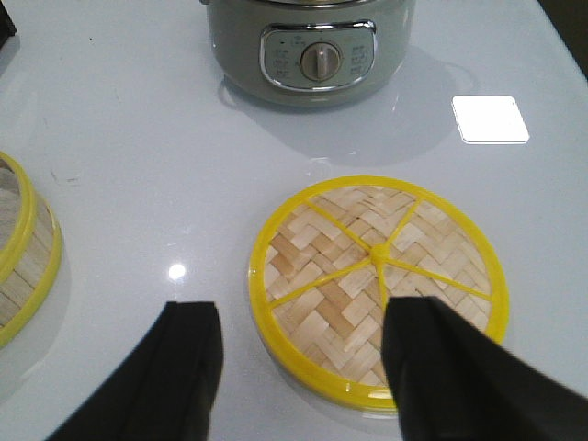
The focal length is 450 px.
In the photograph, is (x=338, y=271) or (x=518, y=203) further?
(x=518, y=203)

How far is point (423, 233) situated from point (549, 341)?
0.433 ft

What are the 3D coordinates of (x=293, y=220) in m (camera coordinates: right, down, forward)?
(0.002, 0.010, 0.420)

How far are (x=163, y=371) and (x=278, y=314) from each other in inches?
11.32

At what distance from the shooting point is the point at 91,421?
72mm

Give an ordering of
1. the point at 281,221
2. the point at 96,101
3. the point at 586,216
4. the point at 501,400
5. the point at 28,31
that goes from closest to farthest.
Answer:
the point at 501,400, the point at 281,221, the point at 586,216, the point at 96,101, the point at 28,31

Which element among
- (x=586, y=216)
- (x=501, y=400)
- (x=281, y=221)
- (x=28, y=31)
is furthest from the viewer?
(x=28, y=31)

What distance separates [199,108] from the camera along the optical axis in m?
0.552

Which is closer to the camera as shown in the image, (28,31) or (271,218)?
(271,218)

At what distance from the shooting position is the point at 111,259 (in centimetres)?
42.4

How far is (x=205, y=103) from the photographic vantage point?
55.8 centimetres

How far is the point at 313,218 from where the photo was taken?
417mm

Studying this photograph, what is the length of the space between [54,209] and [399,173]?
35.8cm

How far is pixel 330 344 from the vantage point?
0.347 meters

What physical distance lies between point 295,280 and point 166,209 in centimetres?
16.4

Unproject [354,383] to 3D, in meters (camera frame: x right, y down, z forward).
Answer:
(0.046, 0.128, 0.336)

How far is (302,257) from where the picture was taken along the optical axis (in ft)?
1.279

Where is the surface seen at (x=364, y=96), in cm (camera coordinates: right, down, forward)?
(9.1, -14.2, 56.4)

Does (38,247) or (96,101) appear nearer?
(38,247)

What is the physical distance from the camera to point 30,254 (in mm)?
377

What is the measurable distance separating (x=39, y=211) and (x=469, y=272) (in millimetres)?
376

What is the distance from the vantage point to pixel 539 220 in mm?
449

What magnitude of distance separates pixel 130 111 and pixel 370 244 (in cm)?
34.4
